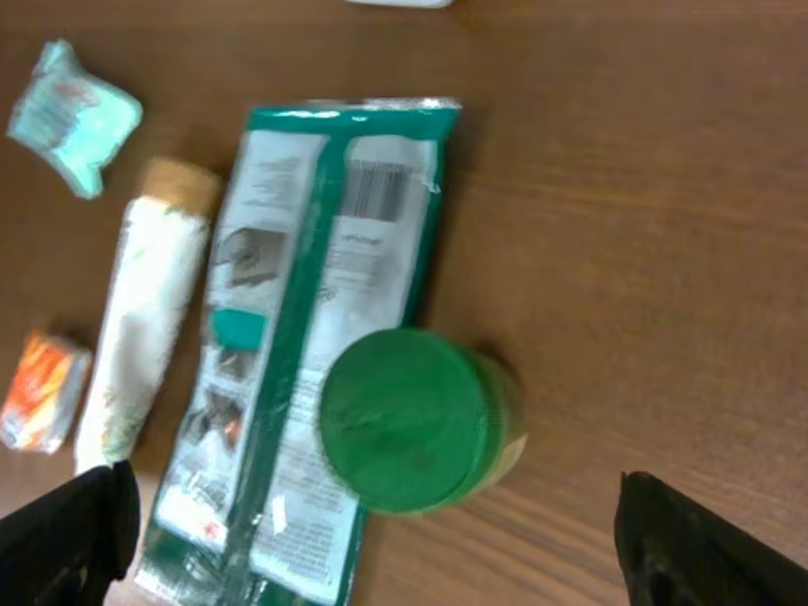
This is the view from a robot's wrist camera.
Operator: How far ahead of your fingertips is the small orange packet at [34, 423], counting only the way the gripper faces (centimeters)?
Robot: ~22.7 cm
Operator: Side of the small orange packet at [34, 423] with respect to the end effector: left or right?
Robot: Left
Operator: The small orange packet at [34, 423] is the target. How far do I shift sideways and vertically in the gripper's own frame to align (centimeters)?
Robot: Left 22.5 cm; down 15.8 cm
